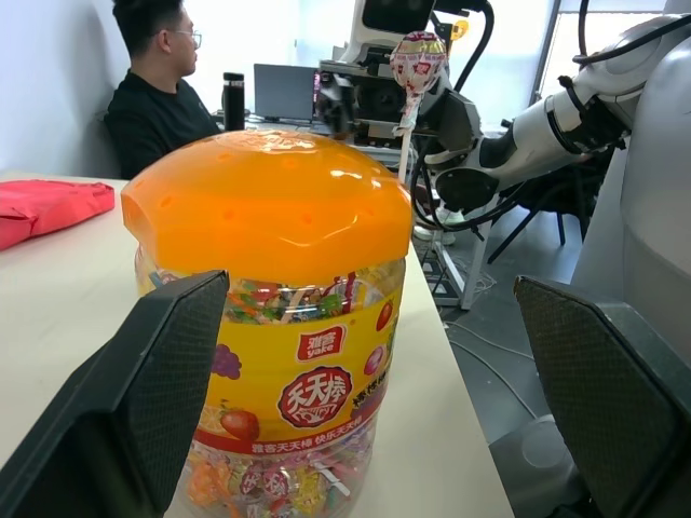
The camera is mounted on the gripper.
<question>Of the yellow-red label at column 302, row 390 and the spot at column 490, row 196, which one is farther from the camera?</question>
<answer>spot at column 490, row 196</answer>
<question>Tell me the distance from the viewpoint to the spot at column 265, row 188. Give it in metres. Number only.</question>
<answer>0.147</answer>
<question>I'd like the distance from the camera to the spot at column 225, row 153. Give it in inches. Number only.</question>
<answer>6.4</answer>
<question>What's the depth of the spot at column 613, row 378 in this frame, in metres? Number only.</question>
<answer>0.067</answer>
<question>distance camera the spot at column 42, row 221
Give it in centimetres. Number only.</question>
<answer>57.8</answer>
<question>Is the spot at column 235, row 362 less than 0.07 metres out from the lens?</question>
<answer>No</answer>
